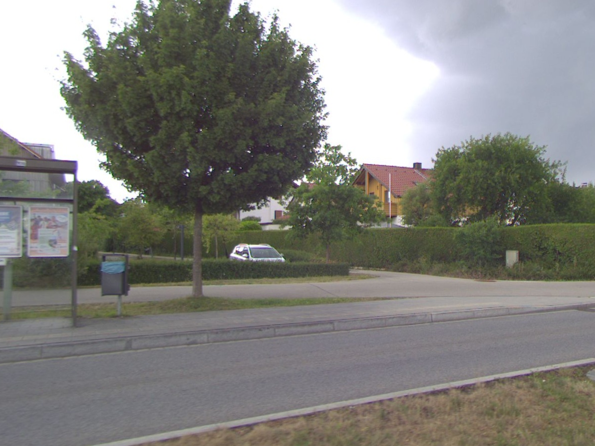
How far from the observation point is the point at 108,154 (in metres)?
10.3

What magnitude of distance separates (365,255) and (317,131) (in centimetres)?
1831

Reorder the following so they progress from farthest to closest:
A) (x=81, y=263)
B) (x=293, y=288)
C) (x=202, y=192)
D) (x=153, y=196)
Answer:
(x=81, y=263) → (x=293, y=288) → (x=153, y=196) → (x=202, y=192)

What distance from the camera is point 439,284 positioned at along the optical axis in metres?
13.8

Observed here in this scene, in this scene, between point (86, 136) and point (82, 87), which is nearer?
point (82, 87)

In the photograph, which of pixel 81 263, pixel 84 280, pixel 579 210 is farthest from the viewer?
pixel 579 210

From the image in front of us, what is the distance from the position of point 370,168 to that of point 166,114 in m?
33.4

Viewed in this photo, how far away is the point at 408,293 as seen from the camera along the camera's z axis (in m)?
12.2

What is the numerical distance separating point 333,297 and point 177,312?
372 centimetres

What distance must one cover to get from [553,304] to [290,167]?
6652 millimetres

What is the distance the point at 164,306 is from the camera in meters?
10.1

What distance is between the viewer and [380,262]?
26.7m

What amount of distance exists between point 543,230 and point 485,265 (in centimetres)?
276

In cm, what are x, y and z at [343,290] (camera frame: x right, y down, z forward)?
(120, 168, 1271)

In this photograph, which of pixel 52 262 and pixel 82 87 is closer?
pixel 82 87

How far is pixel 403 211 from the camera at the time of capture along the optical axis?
32.4 metres

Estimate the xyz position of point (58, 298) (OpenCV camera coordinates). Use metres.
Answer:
(-5.36, 1.64, 11.82)

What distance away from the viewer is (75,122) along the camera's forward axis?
1076 centimetres

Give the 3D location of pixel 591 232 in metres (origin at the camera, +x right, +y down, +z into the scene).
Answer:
(10.90, 0.31, 17.25)

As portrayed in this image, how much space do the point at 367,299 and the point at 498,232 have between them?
11591 millimetres

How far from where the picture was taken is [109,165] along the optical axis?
10.4m

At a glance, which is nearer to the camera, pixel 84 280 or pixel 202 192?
pixel 202 192

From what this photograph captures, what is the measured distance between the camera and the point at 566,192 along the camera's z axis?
75.4 ft
